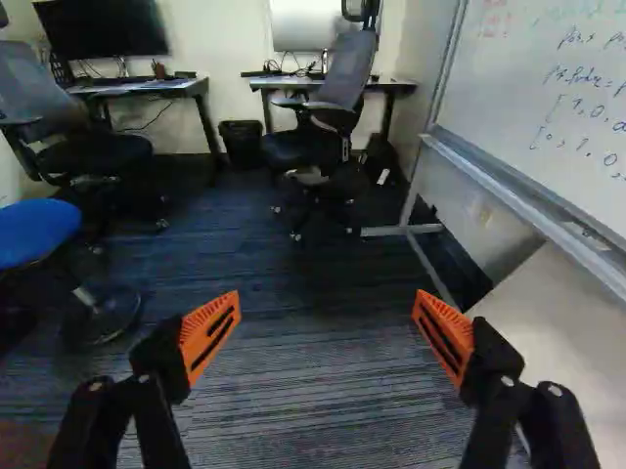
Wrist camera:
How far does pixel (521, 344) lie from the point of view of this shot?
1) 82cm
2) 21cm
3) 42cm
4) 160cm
1
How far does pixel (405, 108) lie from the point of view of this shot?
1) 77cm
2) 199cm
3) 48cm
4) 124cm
2
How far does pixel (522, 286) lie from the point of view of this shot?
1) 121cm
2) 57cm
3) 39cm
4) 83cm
4
